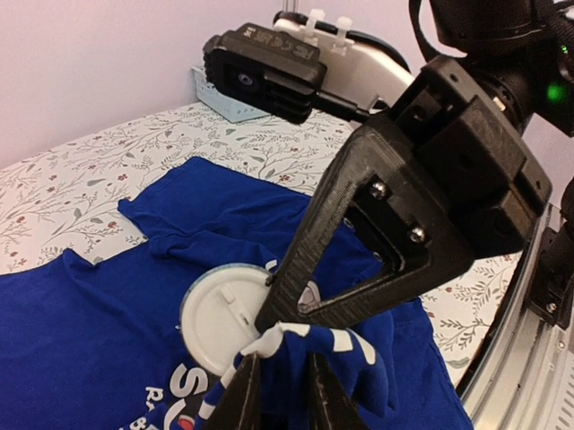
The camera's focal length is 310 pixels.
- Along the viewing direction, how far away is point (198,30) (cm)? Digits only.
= 60.5
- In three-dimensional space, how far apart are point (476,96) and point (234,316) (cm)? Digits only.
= 10.9
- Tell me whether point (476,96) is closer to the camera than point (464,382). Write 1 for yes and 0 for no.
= 1
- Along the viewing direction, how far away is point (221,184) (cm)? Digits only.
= 40.3
